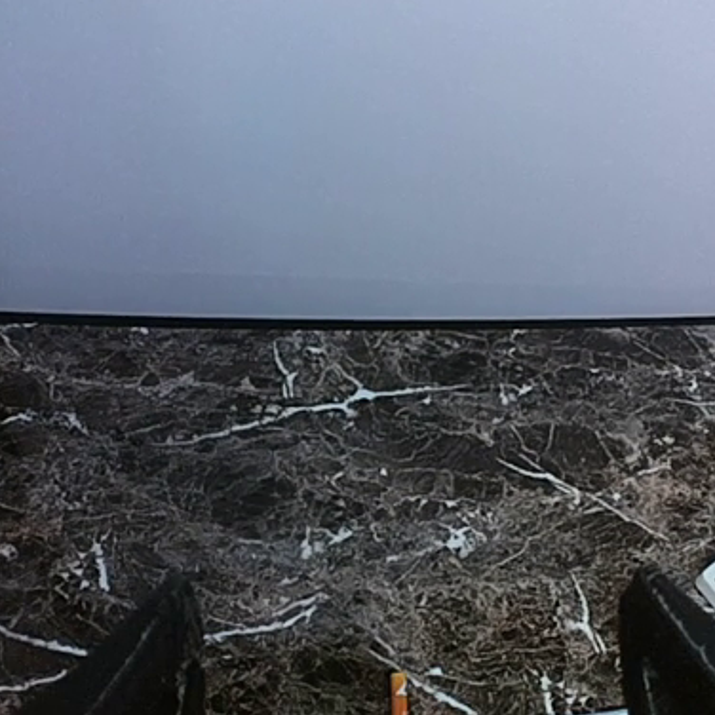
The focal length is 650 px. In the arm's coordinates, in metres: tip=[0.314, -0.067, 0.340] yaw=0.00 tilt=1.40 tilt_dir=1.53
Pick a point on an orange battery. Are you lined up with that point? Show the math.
Orange battery: at (396, 695)
Going straight down, the gripper lands: below the picture
Offset right in the picture ≈ 0.063 m
Offset up in the picture ≈ 0.095 m
Picture right, in the arm's axes = (cos(yaw), sin(yaw)) = (cos(0.00), sin(0.00)) = (1.000, 0.000)
Picture up, in the arm's axes = (-sin(yaw), cos(yaw)) = (0.000, 1.000)
Move = offset right × picture right + offset up × picture up = 0.063 × (1.000, 0.000) + 0.095 × (0.000, 1.000) = (0.063, 0.095) m
Target = tip + move = (0.314, -0.067) + (0.063, 0.095) = (0.377, 0.028) m
Distance to move = √(0.063² + 0.095²) = 0.114 m
Lined up (within 0.02 m)? 0.114 ≥ 0.02, so no
